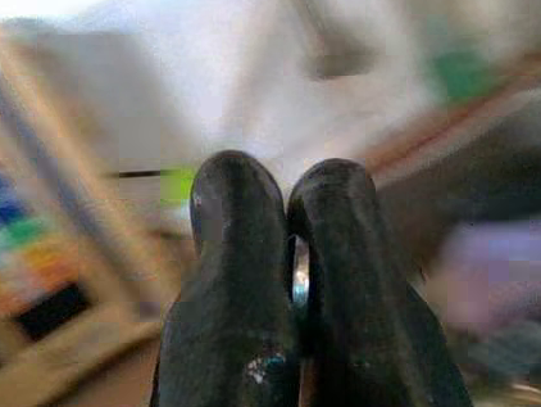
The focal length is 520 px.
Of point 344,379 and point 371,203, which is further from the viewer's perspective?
point 371,203

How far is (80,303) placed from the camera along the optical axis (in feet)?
1.311

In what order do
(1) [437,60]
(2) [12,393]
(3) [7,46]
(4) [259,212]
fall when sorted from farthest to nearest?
(1) [437,60] → (2) [12,393] → (3) [7,46] → (4) [259,212]

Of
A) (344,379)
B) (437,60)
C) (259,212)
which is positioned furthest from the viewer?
(437,60)

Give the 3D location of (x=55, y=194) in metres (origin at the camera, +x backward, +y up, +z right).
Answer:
(-0.379, 0.007, -0.161)

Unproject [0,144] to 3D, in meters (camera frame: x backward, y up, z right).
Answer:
(-0.362, 0.043, -0.196)

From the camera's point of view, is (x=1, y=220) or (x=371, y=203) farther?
(x=1, y=220)

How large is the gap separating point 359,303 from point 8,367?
1.349 feet

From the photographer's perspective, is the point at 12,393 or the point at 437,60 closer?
the point at 12,393

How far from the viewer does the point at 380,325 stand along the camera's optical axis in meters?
0.062

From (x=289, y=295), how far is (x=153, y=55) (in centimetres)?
50.6

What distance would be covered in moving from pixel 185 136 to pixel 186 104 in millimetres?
34

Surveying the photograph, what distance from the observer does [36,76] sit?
368 millimetres

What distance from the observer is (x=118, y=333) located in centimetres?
41.1

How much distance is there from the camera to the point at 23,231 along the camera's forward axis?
1.241ft

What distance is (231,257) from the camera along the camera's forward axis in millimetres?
70

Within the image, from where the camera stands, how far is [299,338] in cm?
6.5

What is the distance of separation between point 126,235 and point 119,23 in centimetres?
24.5

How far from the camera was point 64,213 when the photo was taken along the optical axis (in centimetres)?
38.3

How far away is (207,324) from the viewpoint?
0.202 feet

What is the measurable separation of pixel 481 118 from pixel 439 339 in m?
0.540

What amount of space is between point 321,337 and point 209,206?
3.0 centimetres

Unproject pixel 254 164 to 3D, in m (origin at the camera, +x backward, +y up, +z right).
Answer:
(-0.097, 0.007, -0.003)
